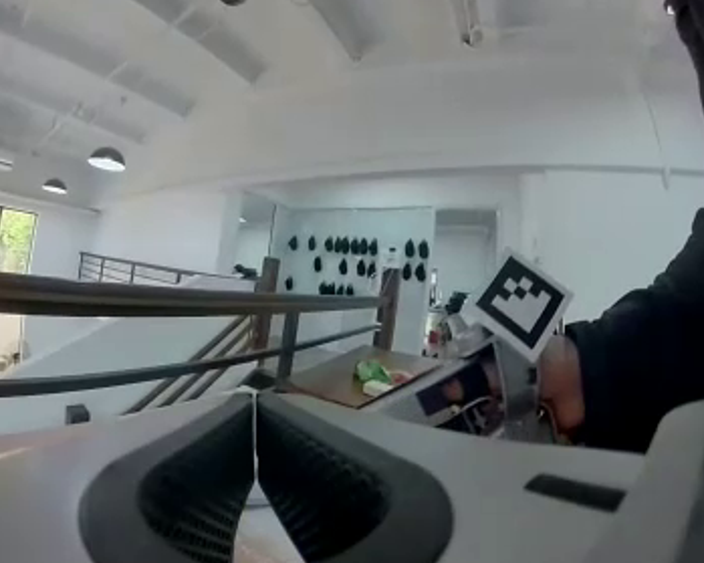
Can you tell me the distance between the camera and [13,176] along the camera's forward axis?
3393 mm

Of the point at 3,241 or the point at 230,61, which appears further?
the point at 3,241

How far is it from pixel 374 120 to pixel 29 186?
6808 millimetres

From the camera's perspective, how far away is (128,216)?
4808 millimetres

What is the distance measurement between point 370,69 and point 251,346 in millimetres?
3374

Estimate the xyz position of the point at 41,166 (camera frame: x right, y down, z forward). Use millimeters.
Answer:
(-6281, -2362, 3888)

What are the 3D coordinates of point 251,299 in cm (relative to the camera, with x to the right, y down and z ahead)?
(-34.8, 6.9, 103.4)

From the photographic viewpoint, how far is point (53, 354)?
4.528 ft

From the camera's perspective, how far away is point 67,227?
4.922 metres

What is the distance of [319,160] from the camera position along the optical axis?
10.537 ft

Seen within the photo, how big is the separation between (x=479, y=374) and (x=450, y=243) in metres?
6.717

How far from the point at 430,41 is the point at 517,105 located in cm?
113.1

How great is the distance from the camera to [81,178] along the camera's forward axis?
4.775 m

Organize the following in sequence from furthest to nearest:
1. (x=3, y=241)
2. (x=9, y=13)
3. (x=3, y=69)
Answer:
(x=3, y=241)
(x=3, y=69)
(x=9, y=13)

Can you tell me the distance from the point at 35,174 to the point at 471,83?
7698 mm

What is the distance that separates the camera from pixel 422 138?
2.820 m

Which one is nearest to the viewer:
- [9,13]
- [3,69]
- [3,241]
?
[9,13]

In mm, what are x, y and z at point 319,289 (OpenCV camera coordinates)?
(-542, 143, 5302)

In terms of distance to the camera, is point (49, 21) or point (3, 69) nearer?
point (49, 21)

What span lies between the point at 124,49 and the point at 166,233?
9.585 ft

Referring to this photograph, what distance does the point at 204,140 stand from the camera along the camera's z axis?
12.883 feet

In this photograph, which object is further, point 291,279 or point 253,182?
point 291,279

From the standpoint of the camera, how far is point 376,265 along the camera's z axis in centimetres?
498.3
